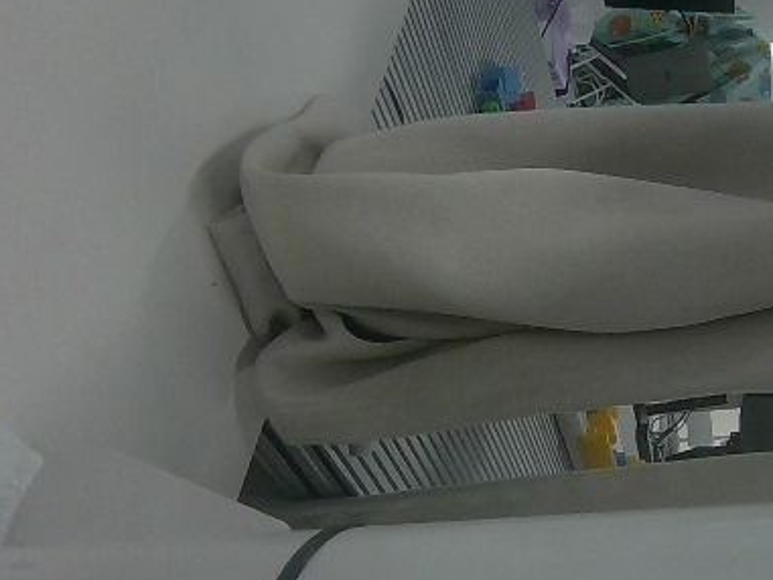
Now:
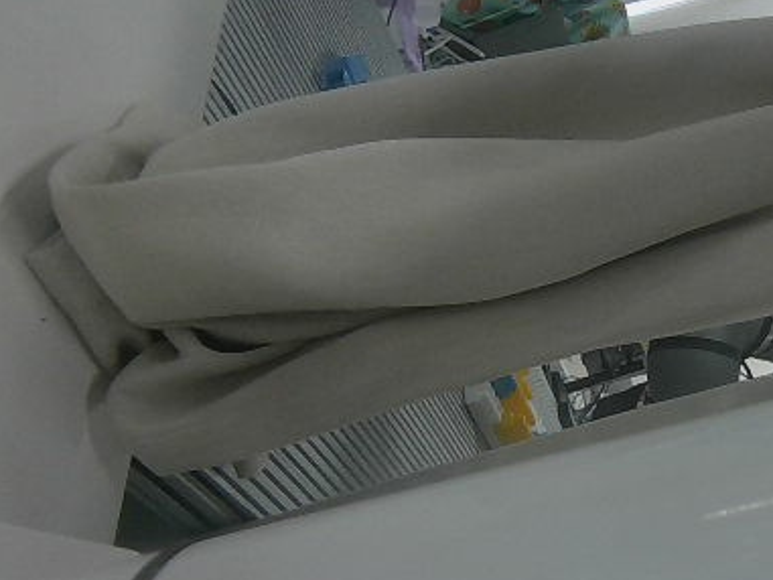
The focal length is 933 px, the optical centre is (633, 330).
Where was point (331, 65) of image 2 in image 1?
[488, 74]
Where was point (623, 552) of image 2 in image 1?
out of view
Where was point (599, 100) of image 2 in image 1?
[749, 159]
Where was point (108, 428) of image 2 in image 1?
[251, 392]
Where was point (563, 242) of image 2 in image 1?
[694, 290]
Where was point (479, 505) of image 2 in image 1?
[609, 544]
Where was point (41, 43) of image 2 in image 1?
[250, 31]
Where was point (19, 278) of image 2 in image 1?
[200, 245]
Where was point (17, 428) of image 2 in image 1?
[177, 381]
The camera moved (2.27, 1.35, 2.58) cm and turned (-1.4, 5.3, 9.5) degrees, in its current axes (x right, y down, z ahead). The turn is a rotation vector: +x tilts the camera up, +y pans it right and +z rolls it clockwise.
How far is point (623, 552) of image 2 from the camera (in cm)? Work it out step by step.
Match in image 1: out of view, so can't triangulate
Depth ≈ 27.1 cm
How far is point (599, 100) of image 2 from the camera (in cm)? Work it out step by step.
Match in image 1: (749, 159)
Lens distortion: small
Without the rotation = (749, 159) rotated by (1.4, -5.3, -9.5) degrees = (631, 127)
Shift in x = 631 − 599 = 32 px
Pixels from centre = 631 − 633 = -2 px
Depth = (focal length × move right − pixels from centre × move ahead) ÷ shift = (933 × 2.27 − (-2) × 2.58) ÷ 32 = (2117.91 − (-5.16)) ÷ 32 = 2123.07 ÷ 32 = 66.3 cm
